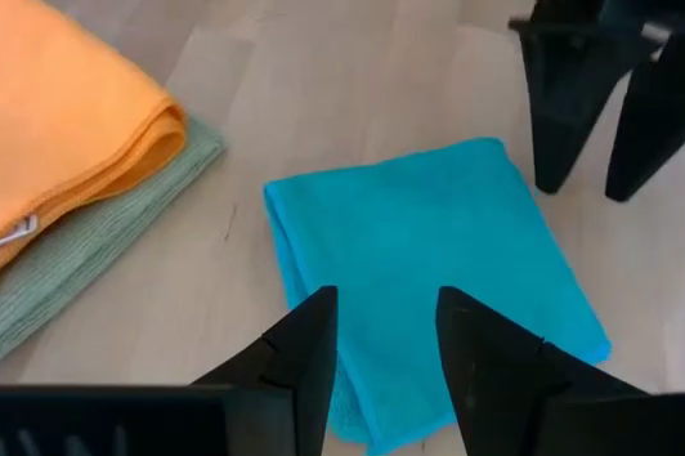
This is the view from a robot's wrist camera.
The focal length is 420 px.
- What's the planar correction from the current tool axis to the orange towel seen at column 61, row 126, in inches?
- Left 6.4 in, then up 1.4 in.
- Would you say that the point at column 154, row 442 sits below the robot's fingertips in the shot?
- Yes.
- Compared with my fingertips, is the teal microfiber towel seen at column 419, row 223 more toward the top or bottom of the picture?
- Top.
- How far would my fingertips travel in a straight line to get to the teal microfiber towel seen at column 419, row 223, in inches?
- Roughly 5.1 in.
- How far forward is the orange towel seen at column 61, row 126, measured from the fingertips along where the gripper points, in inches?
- Roughly 5.0 in.
